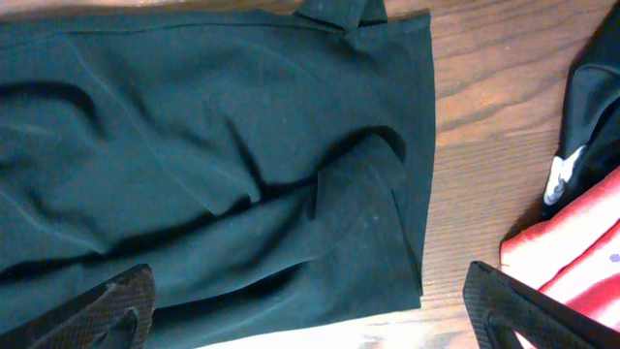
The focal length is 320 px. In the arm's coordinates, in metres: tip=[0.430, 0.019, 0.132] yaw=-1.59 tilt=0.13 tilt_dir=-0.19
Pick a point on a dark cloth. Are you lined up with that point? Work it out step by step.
Dark cloth: at (218, 135)
Where the gripper would land: (304, 163)
Gap right in the picture ≈ -0.058 m
Gap up in the picture ≈ 0.022 m
Picture right, in the arm's axes = (cos(yaw), sin(yaw)) = (cos(-1.59), sin(-1.59)) = (-0.019, -1.000)
Picture up, in the arm's axes = (-sin(yaw), cos(yaw)) = (1.000, -0.019)
Move = gap right · picture right + gap up · picture up = -0.058 · (-0.019, -1.000) + 0.022 · (1.000, -0.019) = (0.023, 0.058) m
Goal = tip + move = (0.430, 0.019) + (0.023, 0.058) = (0.453, 0.077) m
Length of the move = √(0.023² + 0.058²) = 0.062 m
Lined up (within 0.02 m)? 0.062 ≥ 0.02, so no
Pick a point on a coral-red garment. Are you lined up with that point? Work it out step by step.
Coral-red garment: at (560, 257)
Where the gripper would land: (304, 163)
Gap right in the picture ≈ 0.199 m
Gap up in the picture ≈ -0.073 m
Picture right, in the arm's axes = (cos(yaw), sin(yaw)) = (cos(-1.59), sin(-1.59)) = (-0.019, -1.000)
Picture up, in the arm's axes = (-sin(yaw), cos(yaw)) = (1.000, -0.019)
Move = gap right · picture right + gap up · picture up = 0.199 · (-0.019, -1.000) + (-0.073) · (1.000, -0.019) = (-0.077, -0.198) m
Goal = tip + move = (0.430, 0.019) + (-0.077, -0.198) = (0.353, -0.179) m
Length of the move = √((-0.077)² + (-0.198)²) = 0.212 m
Lined up (within 0.02 m)? 0.212 ≥ 0.02, so no
